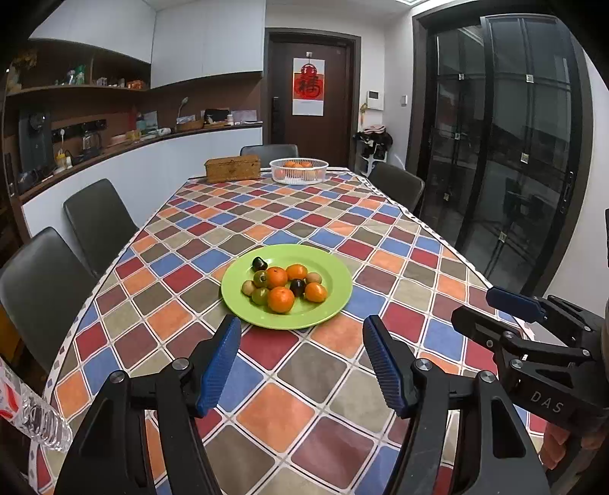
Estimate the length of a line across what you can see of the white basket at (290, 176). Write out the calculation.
True span: about 23.0 cm
Opposite edges: (271, 171), (326, 171)
Apparent span = 326 - 271 = 55 px
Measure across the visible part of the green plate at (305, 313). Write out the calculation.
True span: about 21.4 cm
Opposite edges: (221, 286), (352, 286)
Apparent span = 352 - 221 = 131 px
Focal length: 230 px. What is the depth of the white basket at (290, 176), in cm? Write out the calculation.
Depth = focal length * true span / apparent span = 230 * 23.0 / 55 = 96.2 cm
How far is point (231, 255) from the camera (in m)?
0.48
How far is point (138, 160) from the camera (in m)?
1.21
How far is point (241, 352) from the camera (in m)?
0.29
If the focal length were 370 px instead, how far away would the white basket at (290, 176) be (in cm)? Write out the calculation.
Depth = focal length * true span / apparent span = 370 * 23.0 / 55 = 154.7 cm
